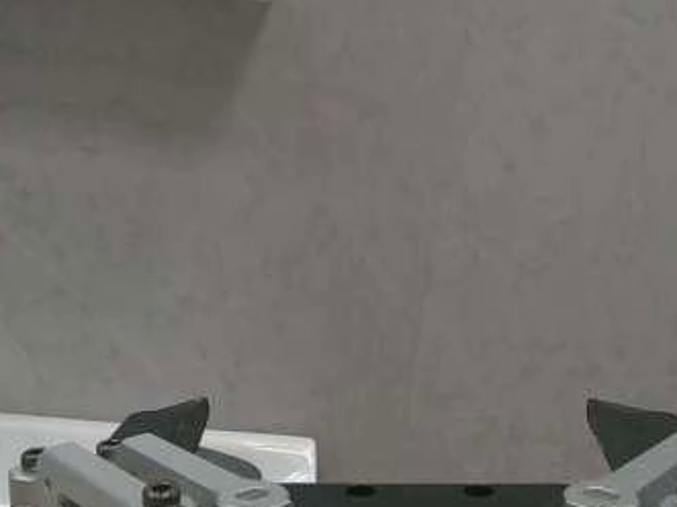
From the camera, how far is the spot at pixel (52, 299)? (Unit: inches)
About 26.1 in.

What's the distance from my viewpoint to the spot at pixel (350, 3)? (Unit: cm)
About 65.1 cm.

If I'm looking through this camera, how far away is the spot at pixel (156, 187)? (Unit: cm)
About 65.7 cm.

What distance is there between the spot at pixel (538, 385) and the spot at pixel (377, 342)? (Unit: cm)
About 16.3 cm.

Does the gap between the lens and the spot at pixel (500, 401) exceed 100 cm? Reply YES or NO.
NO.

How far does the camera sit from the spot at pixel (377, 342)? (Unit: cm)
About 71.7 cm.

